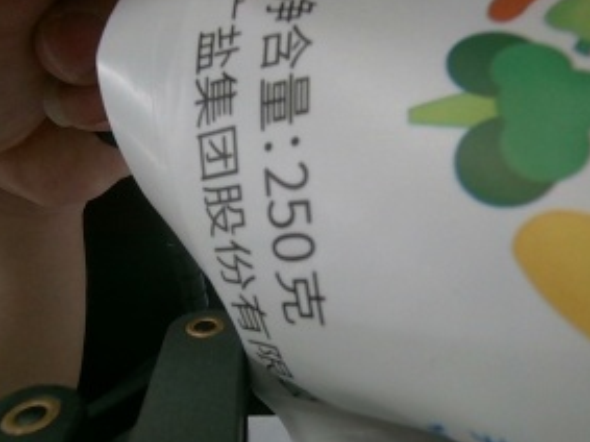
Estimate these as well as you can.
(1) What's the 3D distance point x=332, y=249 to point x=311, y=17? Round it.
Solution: 0.03 metres
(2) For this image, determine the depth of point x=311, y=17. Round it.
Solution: 0.06 metres
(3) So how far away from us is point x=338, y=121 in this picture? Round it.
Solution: 0.06 metres
